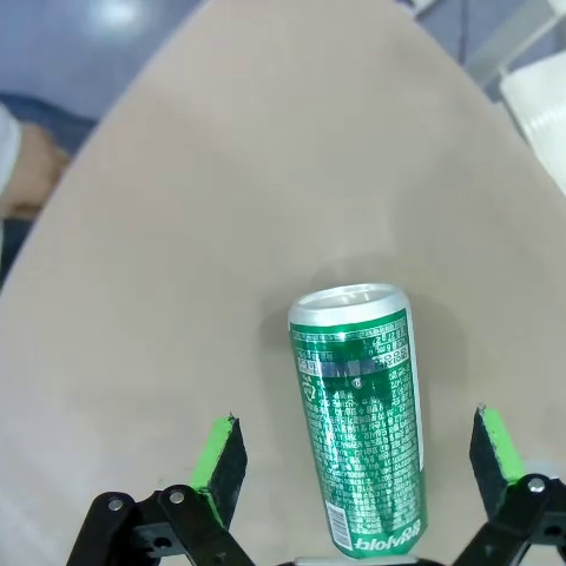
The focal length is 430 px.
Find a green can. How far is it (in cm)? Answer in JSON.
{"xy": [360, 414], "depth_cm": 17.6}
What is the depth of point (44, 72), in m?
1.020
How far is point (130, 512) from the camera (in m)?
0.087
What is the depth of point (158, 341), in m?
0.234
